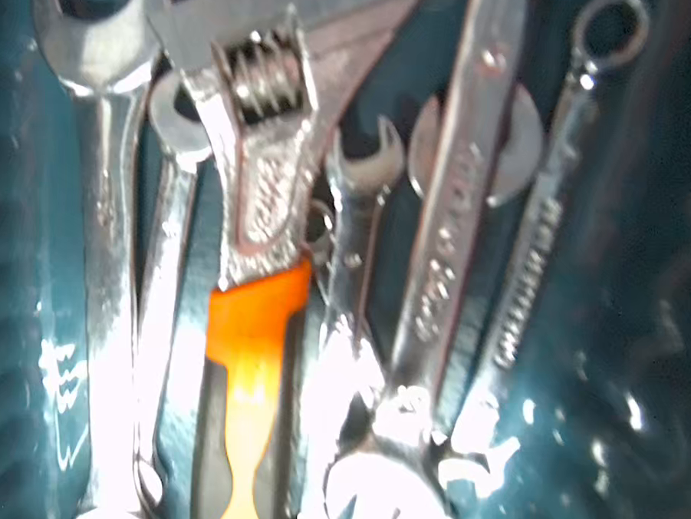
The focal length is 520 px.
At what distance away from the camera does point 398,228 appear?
0.423 ft

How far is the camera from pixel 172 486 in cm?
14.7

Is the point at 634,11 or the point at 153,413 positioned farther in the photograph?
the point at 153,413

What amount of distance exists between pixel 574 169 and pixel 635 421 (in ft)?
0.158

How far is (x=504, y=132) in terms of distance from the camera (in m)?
0.122

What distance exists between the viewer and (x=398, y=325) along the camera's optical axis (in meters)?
0.133

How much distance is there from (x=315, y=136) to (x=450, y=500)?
9.5 cm

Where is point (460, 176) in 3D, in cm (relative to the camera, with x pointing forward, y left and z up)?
(12.4, -2.3, 1.6)

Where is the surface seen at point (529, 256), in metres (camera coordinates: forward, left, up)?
(0.128, -0.038, 0.000)

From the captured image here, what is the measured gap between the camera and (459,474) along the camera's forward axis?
0.140 m

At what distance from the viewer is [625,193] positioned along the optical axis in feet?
0.390

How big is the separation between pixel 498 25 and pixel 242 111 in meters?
0.053

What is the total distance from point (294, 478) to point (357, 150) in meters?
0.085

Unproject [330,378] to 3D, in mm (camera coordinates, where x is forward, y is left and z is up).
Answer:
(138, 5, -30)

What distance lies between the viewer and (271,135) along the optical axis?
12.0 centimetres

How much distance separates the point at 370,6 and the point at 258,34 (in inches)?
0.93

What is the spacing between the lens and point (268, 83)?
0.119m

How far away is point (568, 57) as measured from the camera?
0.120 m

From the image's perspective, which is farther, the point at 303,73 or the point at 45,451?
the point at 45,451
